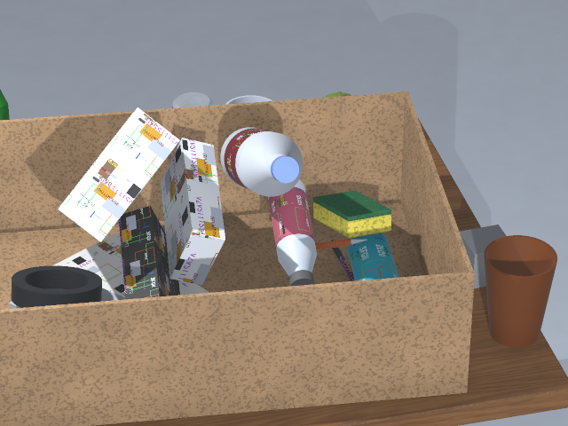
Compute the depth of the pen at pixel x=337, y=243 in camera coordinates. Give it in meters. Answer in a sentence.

The depth of the pen at pixel x=337, y=243 is 2.43 metres.

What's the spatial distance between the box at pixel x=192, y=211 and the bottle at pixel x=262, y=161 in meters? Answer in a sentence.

Taking depth into account, the box at pixel x=192, y=211 and the bottle at pixel x=262, y=161 are 0.11 metres apart.

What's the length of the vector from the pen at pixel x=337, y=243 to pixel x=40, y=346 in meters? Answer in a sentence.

As the crow flies, the pen at pixel x=337, y=243 to pixel x=40, y=346 is 0.45 metres.

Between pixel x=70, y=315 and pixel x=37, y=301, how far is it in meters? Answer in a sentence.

Pixel x=70, y=315 lies at a distance from pixel x=37, y=301 of about 0.13 metres.

